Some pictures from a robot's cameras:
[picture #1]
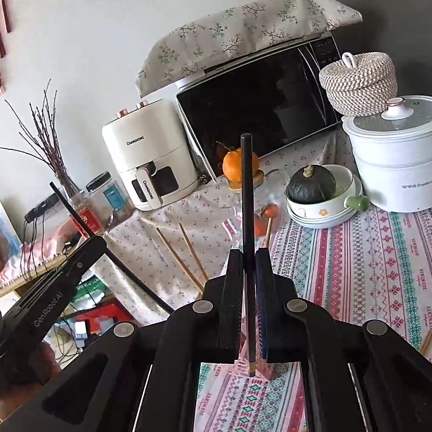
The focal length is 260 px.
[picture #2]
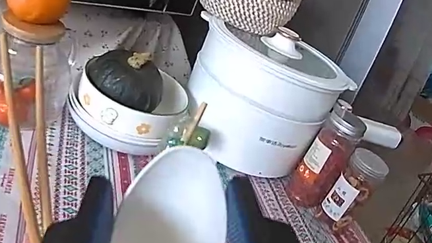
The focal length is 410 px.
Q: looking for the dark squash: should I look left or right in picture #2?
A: left
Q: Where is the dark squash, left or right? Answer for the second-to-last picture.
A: right
